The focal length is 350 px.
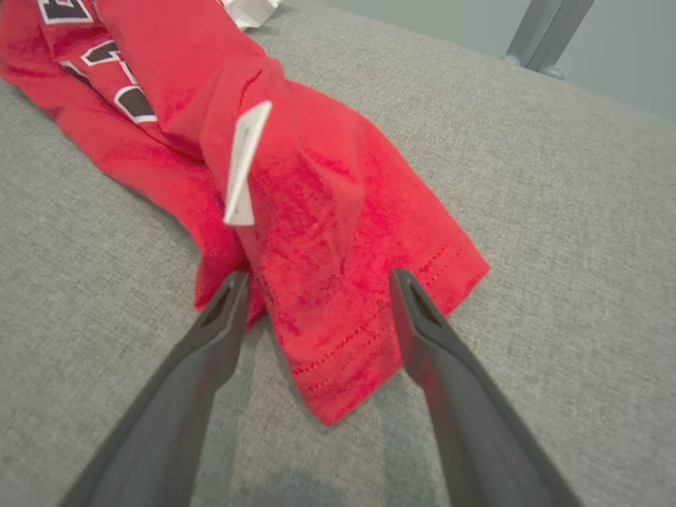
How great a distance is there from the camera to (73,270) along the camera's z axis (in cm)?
12.6

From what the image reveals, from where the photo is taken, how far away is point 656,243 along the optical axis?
0.17m

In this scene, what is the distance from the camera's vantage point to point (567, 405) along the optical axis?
0.401 feet

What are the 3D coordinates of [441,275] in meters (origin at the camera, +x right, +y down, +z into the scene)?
(0.038, 0.008, 0.134)

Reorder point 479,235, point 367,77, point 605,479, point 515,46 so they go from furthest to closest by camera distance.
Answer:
point 515,46, point 367,77, point 479,235, point 605,479

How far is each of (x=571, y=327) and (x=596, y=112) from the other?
0.17 m

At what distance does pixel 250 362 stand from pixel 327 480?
44 mm

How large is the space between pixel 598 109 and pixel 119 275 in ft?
0.96

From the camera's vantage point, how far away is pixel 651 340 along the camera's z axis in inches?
5.50

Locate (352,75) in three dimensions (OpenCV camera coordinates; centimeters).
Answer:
(0.9, -10.9, 21.3)

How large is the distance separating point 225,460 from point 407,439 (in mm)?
58

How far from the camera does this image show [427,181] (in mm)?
169

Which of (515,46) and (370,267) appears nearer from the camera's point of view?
(370,267)

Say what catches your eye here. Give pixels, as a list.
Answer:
- garment (334,247)
- label (243,163)

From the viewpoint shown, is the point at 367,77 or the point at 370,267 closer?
the point at 370,267

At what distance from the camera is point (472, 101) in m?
0.21

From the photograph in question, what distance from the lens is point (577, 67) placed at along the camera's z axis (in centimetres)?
49.6

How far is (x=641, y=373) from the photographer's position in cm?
13.2
